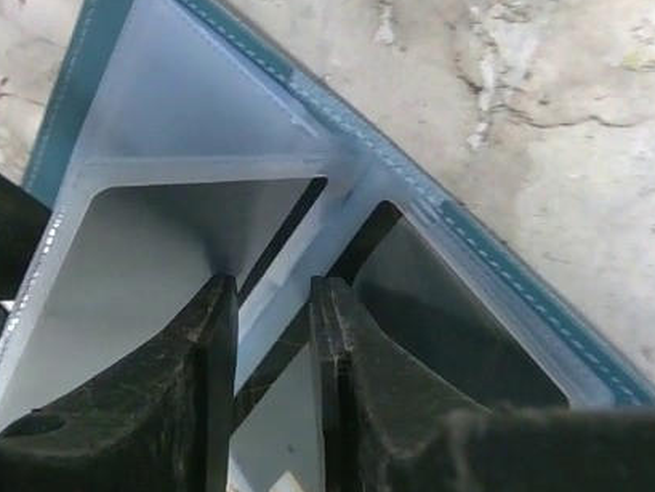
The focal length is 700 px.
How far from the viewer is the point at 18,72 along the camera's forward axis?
0.209m

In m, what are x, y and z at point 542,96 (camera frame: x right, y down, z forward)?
(0.039, -0.027, 0.126)

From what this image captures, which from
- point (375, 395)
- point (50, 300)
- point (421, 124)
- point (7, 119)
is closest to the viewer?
point (375, 395)

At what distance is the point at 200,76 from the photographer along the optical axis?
16.2 centimetres

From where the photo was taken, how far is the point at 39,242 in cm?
12.3

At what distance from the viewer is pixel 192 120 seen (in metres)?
0.166

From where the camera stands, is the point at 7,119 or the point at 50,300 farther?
the point at 7,119

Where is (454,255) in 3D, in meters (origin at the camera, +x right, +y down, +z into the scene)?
(0.025, 0.002, 0.137)

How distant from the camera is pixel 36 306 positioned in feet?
0.382

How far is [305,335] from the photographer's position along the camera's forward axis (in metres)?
0.157

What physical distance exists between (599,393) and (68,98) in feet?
0.500

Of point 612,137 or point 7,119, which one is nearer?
point 612,137

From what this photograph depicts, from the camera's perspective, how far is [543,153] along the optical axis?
0.129 metres

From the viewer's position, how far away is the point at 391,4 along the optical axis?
5.41 inches

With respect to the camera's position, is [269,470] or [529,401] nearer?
[529,401]

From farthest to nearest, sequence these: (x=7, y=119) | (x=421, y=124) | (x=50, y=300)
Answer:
(x=7, y=119) → (x=421, y=124) → (x=50, y=300)

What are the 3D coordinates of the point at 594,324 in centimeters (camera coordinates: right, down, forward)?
(5.0, 1.5, 13.2)

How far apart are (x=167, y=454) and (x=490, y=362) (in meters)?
0.078

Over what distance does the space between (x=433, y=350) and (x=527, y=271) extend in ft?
0.081

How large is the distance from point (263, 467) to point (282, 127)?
85 millimetres

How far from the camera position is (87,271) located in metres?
0.115

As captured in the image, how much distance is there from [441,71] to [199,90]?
0.059m
